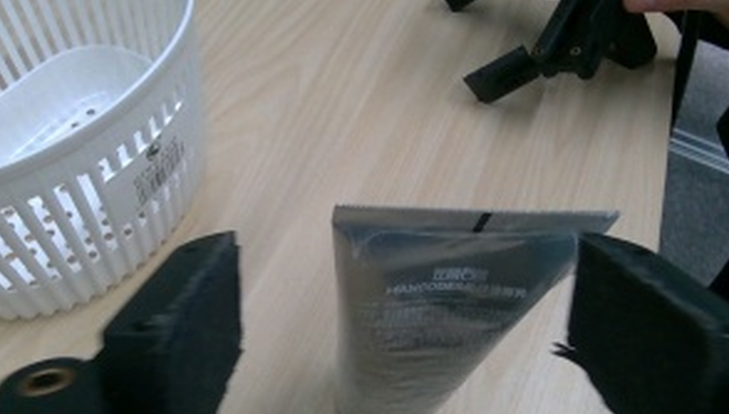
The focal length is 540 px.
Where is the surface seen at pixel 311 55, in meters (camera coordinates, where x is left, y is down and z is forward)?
(0.035, -0.098, 0.356)

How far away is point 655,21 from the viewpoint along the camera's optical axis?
436mm

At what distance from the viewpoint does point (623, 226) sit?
30.7 centimetres

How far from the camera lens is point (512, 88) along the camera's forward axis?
33.6 centimetres

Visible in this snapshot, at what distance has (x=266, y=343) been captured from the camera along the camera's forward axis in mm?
237

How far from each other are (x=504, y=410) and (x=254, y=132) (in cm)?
19.7

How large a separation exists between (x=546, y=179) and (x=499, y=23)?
14.7 cm

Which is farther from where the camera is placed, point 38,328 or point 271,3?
point 271,3

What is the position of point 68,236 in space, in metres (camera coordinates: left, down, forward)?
(0.106, 0.011, 0.190)

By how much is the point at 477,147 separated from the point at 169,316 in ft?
0.912

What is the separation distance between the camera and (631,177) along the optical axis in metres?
0.330

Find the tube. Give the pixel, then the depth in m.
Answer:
[430, 308], 0.120 m

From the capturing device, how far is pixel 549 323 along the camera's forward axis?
10.33 inches

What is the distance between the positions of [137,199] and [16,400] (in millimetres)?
158

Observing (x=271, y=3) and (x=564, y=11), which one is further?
(x=271, y=3)

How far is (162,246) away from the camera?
25.8 cm

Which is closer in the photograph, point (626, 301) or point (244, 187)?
point (626, 301)

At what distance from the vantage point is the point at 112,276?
23.0 centimetres
